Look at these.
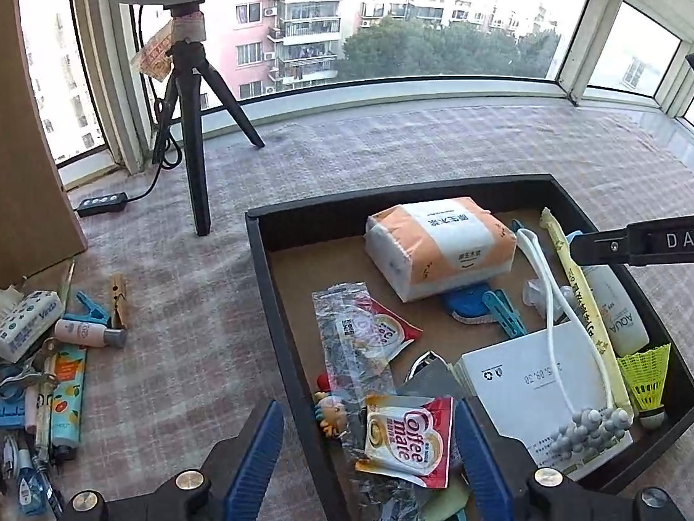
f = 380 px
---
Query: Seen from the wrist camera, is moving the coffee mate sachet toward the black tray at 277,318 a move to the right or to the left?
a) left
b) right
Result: a
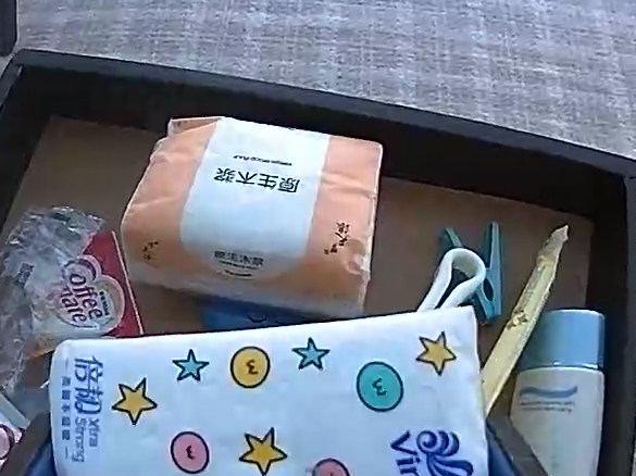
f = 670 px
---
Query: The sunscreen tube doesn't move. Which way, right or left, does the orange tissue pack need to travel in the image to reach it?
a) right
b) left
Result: a
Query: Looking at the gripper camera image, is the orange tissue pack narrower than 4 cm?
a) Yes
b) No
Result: b
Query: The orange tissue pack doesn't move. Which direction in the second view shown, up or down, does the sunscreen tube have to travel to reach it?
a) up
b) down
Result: a
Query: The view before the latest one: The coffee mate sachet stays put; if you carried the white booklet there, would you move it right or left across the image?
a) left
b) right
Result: a
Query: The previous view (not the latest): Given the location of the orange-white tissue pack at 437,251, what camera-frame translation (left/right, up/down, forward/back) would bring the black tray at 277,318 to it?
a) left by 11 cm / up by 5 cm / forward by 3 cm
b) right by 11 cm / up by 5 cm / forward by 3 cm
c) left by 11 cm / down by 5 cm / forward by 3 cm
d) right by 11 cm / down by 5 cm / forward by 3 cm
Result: b
